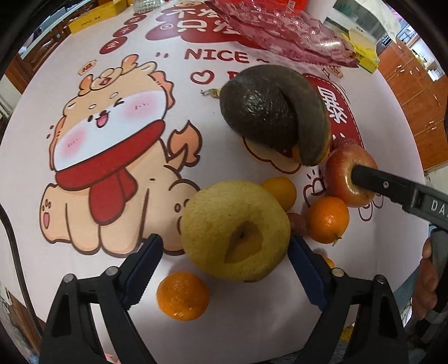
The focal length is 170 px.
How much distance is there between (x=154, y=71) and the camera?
0.561 ft

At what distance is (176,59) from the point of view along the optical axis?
180mm

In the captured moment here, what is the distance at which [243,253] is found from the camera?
0.302 feet

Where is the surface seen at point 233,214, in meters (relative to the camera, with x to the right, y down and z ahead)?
(0.006, 0.013, 0.088)

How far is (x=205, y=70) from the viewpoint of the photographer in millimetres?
180

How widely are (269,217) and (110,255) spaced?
13.9 cm

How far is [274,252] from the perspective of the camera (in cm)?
9.2

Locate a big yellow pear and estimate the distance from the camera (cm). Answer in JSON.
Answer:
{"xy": [235, 229], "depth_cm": 8.8}

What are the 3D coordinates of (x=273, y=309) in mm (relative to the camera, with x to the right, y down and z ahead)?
(50, 119, 134)

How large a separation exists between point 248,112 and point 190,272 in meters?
0.139

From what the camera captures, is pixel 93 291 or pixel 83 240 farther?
pixel 83 240

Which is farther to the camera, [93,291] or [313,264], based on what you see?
[313,264]

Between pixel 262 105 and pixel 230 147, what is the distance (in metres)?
0.053

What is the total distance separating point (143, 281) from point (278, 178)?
0.122 m

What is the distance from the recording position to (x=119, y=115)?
153 millimetres

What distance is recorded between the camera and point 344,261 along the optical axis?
0.155m

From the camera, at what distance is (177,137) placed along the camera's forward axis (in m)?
0.156

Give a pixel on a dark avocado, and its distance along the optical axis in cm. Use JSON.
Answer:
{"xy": [257, 115], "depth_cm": 12.4}

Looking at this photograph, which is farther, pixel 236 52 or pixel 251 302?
pixel 236 52
